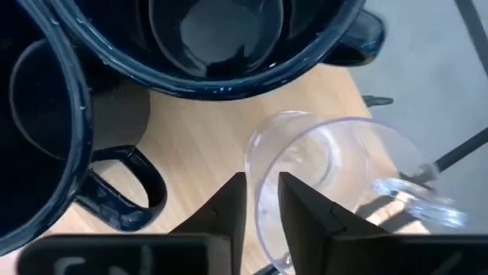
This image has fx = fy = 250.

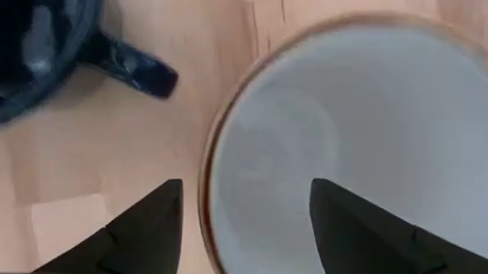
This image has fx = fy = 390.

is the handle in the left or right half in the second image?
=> left
